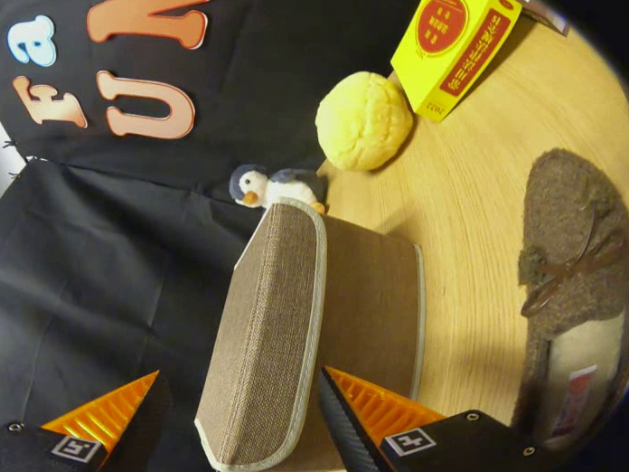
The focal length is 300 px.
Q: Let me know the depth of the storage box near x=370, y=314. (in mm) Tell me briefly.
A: Relative to the camera, the storage box near x=370, y=314 sits at a depth of 243 mm.
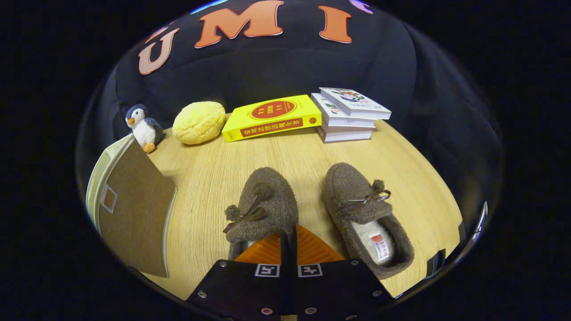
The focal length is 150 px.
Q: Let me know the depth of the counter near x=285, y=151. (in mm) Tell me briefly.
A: Relative to the camera, the counter near x=285, y=151 sits at a depth of 344 mm.
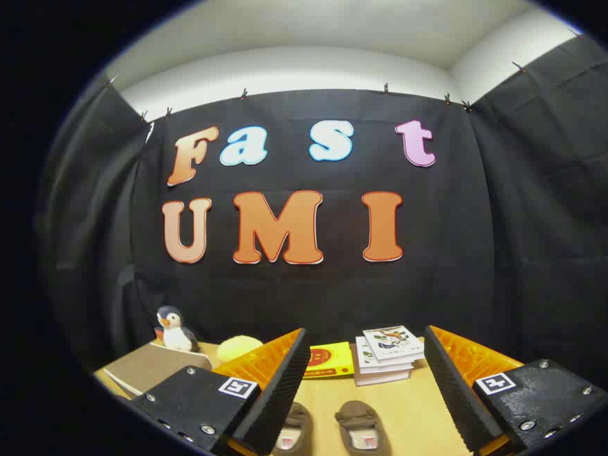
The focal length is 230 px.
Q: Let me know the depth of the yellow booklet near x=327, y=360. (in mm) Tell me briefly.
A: Relative to the camera, the yellow booklet near x=327, y=360 sits at a depth of 542 mm.
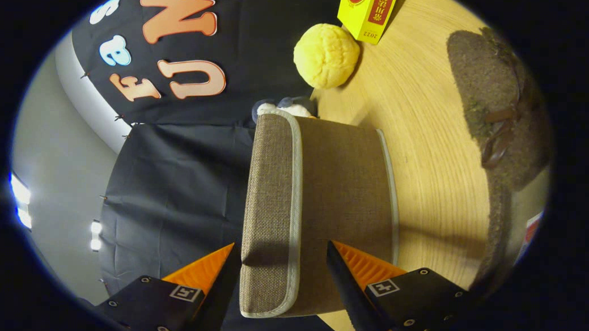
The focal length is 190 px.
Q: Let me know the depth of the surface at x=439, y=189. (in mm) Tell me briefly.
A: Relative to the camera, the surface at x=439, y=189 sits at a depth of 140 mm.
